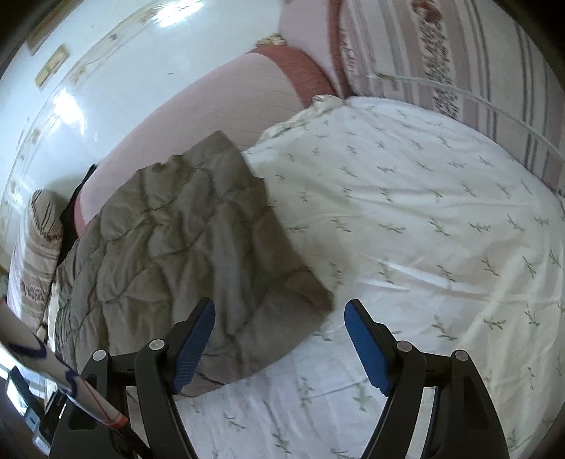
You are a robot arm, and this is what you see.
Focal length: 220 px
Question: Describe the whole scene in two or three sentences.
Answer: A bulky grey-green piece of fabric with pale floral trim lies on a bed covered in white flowered bedding. A pink padded shape runs behind it, and a striped, patterned cloth is at the upper right. Two black gripper fingers reach in from the bottom of the view.

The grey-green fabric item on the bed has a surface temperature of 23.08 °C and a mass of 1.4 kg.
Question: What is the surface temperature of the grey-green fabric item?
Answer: 23.08 °C

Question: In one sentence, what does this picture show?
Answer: It shows a robot gripper's black fingers over a bed with flowered bedding and a bulky grey-green fabric item on it.

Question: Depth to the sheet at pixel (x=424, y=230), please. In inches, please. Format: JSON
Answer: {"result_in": 7.1}

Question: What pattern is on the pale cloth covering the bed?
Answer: Small scattered flowers

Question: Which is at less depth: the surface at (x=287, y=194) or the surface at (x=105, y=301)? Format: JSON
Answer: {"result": "surface at (x=105, y=301)"}

